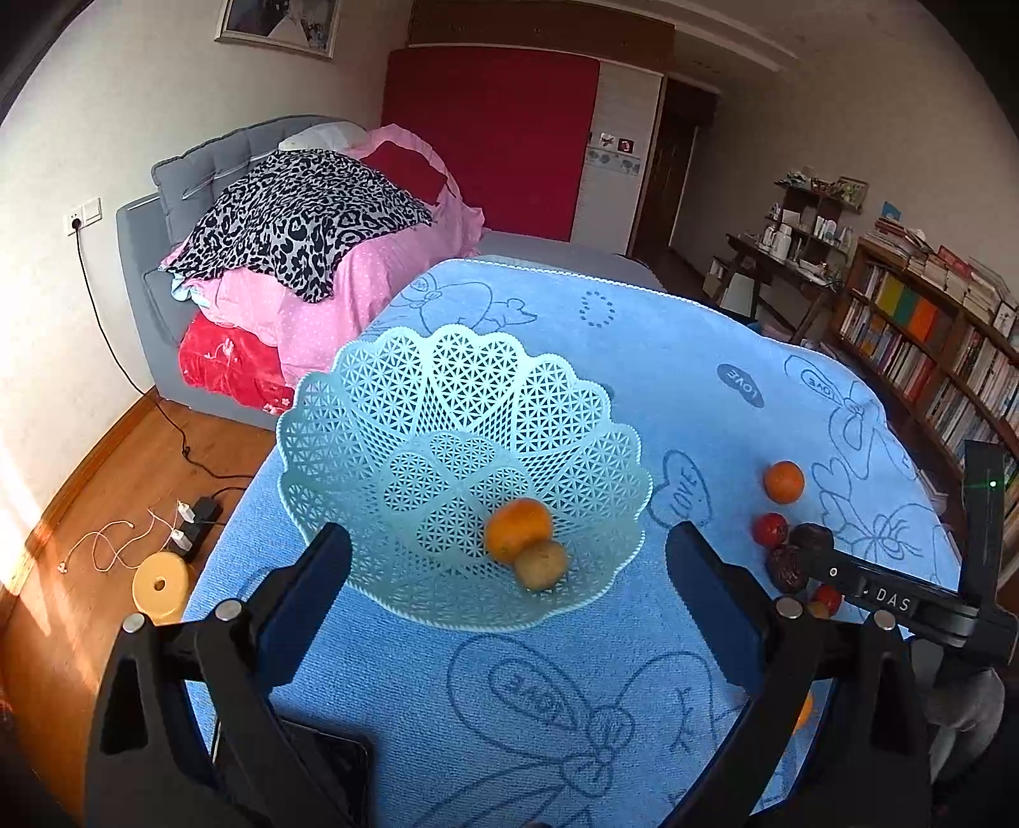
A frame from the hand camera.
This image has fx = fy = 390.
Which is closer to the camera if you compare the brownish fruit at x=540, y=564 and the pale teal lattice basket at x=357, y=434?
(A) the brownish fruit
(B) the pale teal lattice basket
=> (A) the brownish fruit
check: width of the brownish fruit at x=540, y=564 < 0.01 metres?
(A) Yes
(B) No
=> (B) No
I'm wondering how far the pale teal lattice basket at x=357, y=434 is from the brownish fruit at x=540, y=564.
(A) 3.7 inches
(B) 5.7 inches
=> (B) 5.7 inches
